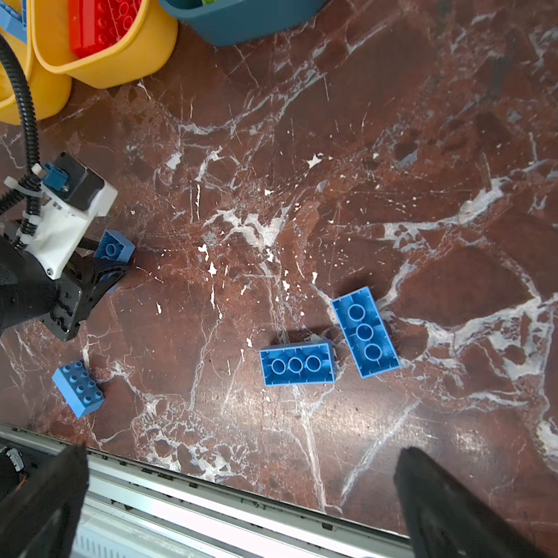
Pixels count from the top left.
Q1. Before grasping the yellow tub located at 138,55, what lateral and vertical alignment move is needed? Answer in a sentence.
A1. The in-plane displacement between the gripper axis and the yellow tub located at 138,55 amounts to 9 cm to the left and 14 cm up.

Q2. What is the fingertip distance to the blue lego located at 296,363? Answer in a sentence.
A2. The Euclidean distance from the gripper fingertips to the blue lego located at 296,363 is 20 cm.

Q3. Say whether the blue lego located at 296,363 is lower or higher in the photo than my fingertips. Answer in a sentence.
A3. In the photo, the blue lego located at 296,363 appears higher than the fingertips.

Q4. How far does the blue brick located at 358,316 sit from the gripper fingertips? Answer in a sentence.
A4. The Euclidean distance from the gripper fingertips to the blue brick located at 358,316 is 20 cm.

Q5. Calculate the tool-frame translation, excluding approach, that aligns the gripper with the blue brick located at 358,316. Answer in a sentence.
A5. The in-plane displacement from the gripper axis to the blue brick located at 358,316 amounts to 10 cm to the right and 6 cm down.

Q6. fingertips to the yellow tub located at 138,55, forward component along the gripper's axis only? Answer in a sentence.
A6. Depth-wise, along the approach, the yellow tub located at 138,55 lies in front of the fingers by 32 cm.

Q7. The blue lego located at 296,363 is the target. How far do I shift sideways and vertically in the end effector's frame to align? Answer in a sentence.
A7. In the end effector's frame, pointing the fingers straight at the blue lego located at 296,363 calls for a shift of 6 cm to the right and 10 cm down.

